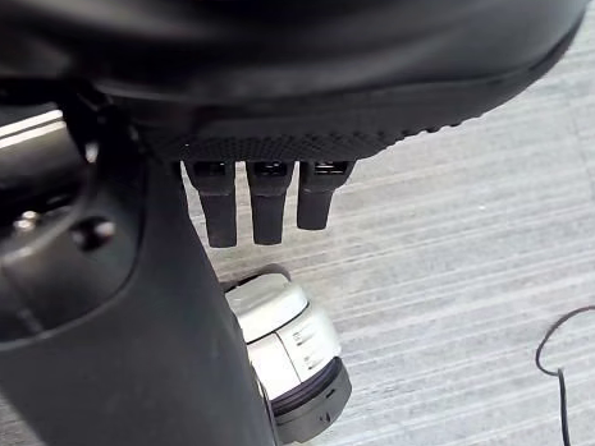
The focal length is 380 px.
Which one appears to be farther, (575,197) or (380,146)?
(575,197)

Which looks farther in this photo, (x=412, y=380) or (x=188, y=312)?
(x=412, y=380)

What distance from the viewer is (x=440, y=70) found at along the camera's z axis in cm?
6.5

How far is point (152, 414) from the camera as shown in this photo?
72mm

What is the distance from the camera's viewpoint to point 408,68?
63 millimetres

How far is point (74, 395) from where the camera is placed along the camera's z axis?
62mm

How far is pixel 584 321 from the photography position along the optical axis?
0.629 meters

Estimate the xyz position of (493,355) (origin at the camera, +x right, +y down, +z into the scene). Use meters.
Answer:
(0.277, 0.190, 0.592)

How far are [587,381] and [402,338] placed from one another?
289 mm

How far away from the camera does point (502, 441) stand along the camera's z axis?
23.13 inches

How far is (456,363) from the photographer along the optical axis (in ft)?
1.908

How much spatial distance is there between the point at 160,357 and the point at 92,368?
0.012 meters

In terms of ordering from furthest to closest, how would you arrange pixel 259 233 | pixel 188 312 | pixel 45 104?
pixel 259 233, pixel 188 312, pixel 45 104

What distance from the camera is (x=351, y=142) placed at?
0.090 m

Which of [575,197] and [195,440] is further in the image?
[575,197]

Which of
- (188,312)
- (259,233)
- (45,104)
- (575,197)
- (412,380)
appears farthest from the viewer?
(575,197)

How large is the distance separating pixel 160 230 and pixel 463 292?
0.592m

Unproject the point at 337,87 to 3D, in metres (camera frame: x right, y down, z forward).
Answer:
(0.006, -0.022, 0.064)

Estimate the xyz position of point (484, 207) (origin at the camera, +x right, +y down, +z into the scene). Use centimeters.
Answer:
(27.8, -2.4, 61.2)

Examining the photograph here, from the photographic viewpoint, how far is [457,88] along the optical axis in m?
0.070

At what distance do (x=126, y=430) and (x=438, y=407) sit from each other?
1.949 ft

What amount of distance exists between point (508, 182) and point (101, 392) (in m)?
0.683

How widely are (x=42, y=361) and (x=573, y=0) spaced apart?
10.0 cm
